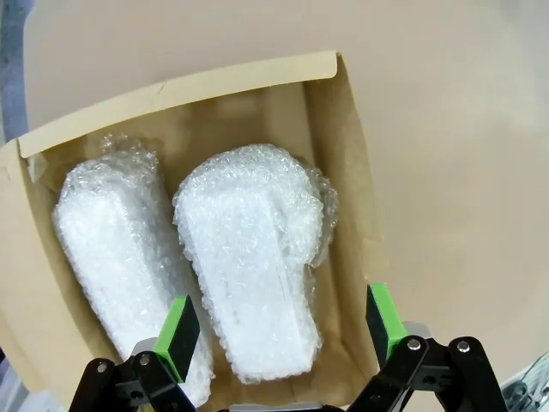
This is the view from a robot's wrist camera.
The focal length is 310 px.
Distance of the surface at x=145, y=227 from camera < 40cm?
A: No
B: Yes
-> B
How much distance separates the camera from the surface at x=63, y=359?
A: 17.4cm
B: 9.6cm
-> A
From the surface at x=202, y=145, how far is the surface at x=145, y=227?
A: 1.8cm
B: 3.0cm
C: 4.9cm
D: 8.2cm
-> D
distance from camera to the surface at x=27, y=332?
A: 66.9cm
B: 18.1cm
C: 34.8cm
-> B
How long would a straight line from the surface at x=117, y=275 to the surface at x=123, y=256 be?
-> 1.3cm
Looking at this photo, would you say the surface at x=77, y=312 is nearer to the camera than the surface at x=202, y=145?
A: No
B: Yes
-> B
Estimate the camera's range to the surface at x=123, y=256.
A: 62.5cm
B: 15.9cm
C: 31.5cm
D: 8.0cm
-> B
